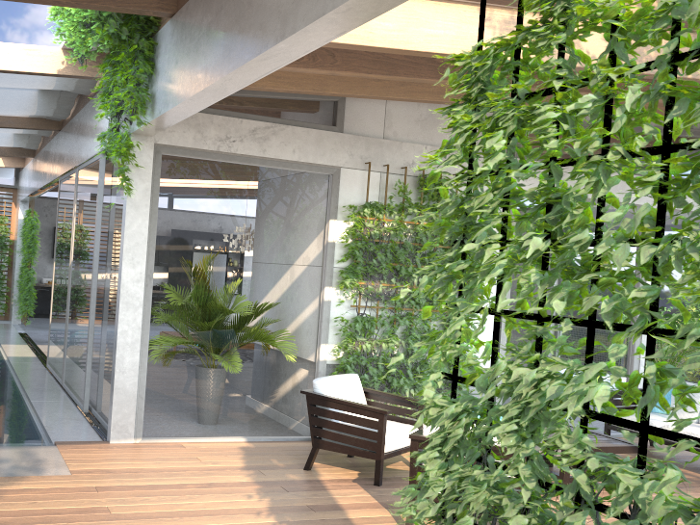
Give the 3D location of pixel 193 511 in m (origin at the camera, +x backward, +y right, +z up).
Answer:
(-5.53, -1.03, -1.63)

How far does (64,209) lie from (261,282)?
470 centimetres

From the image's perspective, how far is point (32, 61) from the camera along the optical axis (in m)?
8.21

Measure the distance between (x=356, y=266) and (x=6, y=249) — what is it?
44.9 ft

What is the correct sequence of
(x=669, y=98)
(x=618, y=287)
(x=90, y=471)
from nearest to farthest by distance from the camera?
1. (x=669, y=98)
2. (x=618, y=287)
3. (x=90, y=471)

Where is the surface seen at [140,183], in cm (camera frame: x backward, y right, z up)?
(-741, -184, 69)

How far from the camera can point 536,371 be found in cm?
224

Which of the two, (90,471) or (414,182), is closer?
(90,471)

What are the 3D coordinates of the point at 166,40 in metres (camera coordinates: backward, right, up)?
(-6.34, -1.37, 1.65)

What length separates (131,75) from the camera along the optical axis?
6.74m

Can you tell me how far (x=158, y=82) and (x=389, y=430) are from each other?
327 cm

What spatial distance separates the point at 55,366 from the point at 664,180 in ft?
34.5

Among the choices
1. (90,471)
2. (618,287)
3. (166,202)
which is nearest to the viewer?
(618,287)

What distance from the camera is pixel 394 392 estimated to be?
8.40m

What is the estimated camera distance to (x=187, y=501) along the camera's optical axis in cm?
574

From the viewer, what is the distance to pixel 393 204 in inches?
336

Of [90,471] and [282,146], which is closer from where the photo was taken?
[90,471]

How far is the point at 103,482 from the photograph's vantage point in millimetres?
6055

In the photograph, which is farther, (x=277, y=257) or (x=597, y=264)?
(x=277, y=257)

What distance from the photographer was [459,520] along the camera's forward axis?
243cm

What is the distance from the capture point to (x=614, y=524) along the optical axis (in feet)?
6.51

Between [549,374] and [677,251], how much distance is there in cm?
53

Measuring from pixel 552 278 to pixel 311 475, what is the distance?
485cm
